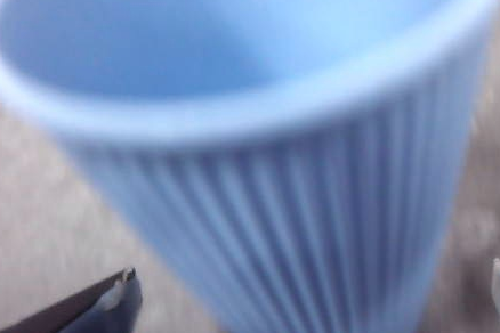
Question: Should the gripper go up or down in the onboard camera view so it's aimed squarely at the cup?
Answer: up

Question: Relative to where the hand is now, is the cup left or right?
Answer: left

